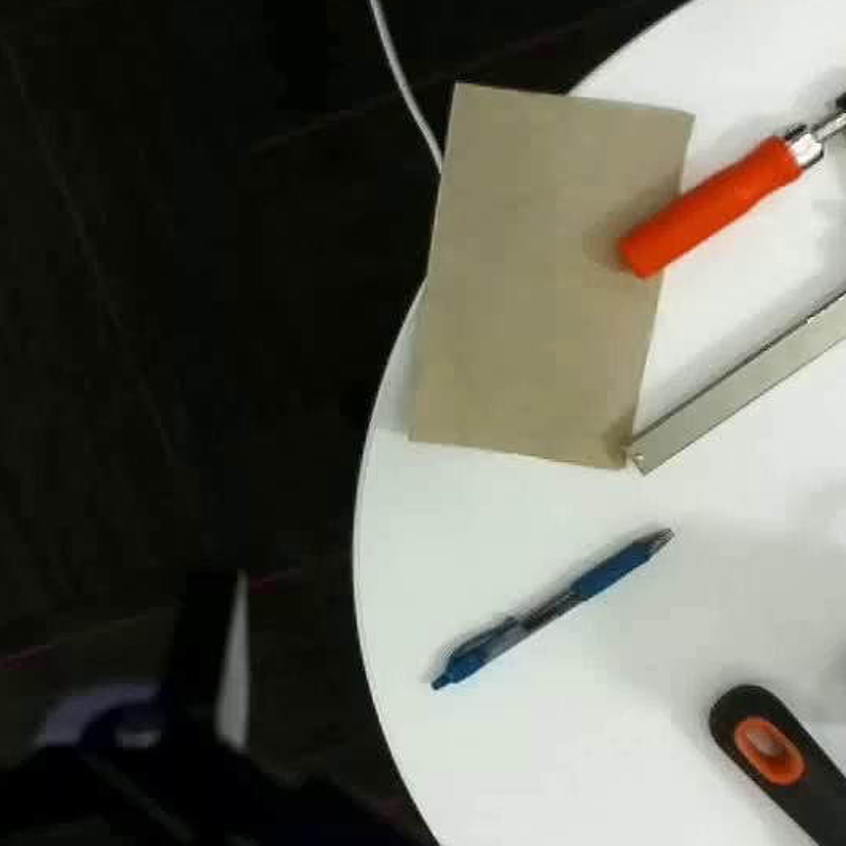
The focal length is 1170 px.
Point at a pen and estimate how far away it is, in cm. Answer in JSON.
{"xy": [472, 657], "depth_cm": 59.1}
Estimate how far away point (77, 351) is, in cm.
133.0
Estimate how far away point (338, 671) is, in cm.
142.8
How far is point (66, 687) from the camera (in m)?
1.480
